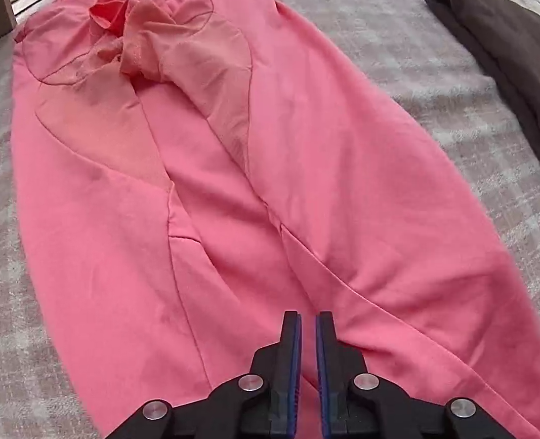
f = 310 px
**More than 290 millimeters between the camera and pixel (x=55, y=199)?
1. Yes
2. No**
2. No

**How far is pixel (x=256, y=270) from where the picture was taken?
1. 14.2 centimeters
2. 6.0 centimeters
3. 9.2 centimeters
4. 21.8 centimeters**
1. 14.2 centimeters

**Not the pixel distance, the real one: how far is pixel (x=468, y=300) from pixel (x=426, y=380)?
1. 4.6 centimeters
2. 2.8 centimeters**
1. 4.6 centimeters

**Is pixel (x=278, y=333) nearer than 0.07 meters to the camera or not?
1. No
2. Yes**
1. No

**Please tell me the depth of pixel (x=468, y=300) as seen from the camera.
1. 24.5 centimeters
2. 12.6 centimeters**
2. 12.6 centimeters

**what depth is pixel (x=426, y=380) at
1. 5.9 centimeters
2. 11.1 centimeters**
2. 11.1 centimeters

